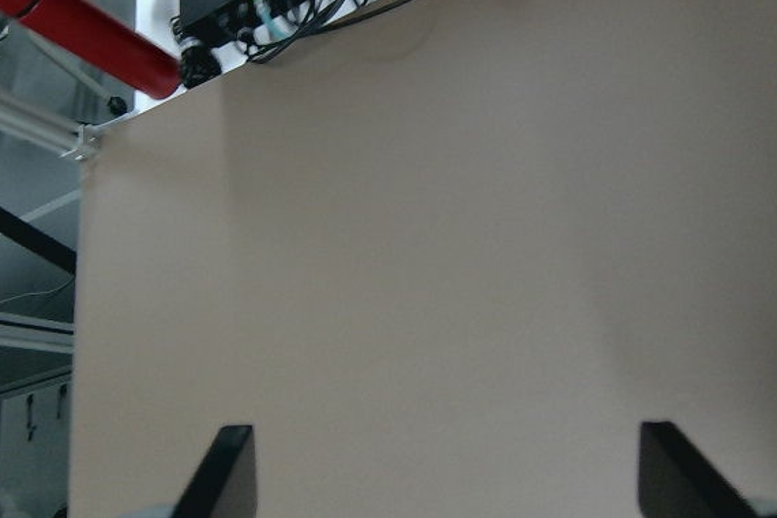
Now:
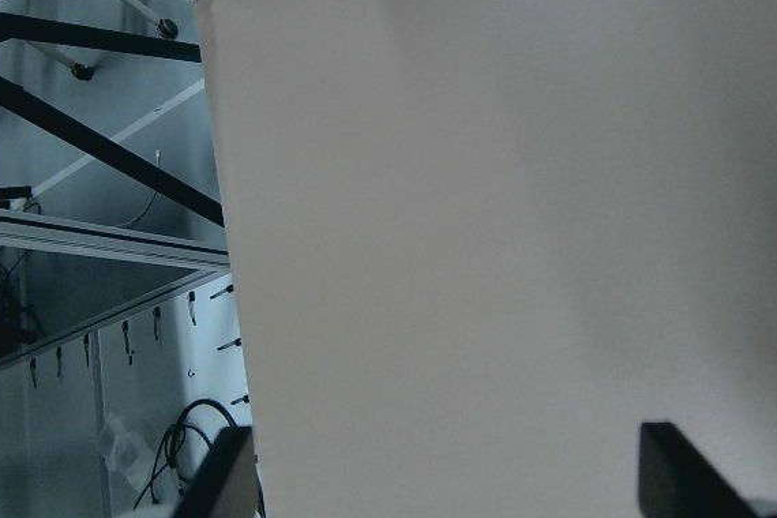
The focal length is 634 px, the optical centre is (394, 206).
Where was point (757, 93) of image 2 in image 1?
[307, 489]
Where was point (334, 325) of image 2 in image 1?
out of view
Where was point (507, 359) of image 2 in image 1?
out of view
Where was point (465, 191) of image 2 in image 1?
[71, 488]
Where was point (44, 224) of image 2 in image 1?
out of view
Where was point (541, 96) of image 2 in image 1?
[161, 414]
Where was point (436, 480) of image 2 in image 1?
out of view
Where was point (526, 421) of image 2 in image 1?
out of view
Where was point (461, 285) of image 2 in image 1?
out of view
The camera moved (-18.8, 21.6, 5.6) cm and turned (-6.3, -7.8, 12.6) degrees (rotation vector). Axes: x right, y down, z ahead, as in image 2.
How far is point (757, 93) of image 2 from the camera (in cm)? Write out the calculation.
Same point in image 1: (307, 489)
Lens distortion: small
Without the rotation = (307, 489) rotated by (6.3, 7.8, -12.6) degrees = (448, 411)
Disparity in y = 411 - 93 = 318 px
Pixels from centre = 411 - 206 = 205 px
Depth = (focal length * move down - pixels from centre * move ahead) / disparity = (634 * 21.6 - 205 * 5.6) / 318 = (13694.4 - 1148) / 318 = 12546.4 / 318 = 39.5 cm
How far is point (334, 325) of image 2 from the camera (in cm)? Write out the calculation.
Same point in image 1: out of view, so can't triangulate
Estimated depth ≈ 51.9 cm
